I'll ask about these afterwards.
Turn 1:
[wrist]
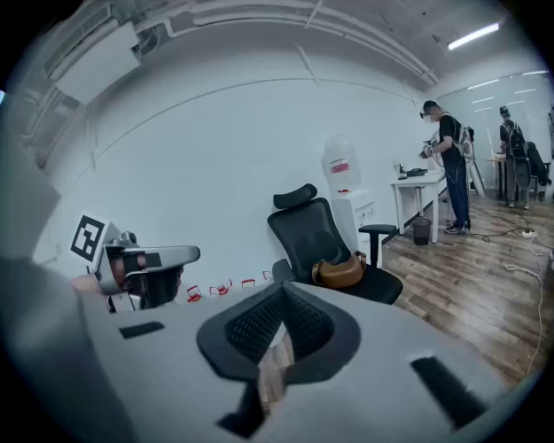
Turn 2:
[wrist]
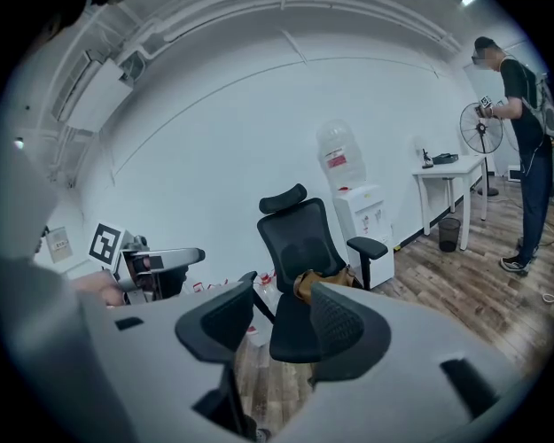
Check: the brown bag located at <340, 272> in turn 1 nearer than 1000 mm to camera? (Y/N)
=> Y
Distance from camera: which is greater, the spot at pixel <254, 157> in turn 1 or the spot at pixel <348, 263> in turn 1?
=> spot at pixel <254, 157> in turn 1
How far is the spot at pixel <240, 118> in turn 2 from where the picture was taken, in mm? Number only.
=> 943
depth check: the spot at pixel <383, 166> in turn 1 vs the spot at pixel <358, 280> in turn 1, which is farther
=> spot at pixel <383, 166> in turn 1
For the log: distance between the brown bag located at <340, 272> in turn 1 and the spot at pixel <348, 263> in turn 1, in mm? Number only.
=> 132
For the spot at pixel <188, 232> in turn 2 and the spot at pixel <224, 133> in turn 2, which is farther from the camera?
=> spot at pixel <188, 232> in turn 2
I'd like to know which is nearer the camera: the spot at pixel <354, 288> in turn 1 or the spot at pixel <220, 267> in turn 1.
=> spot at pixel <354, 288> in turn 1
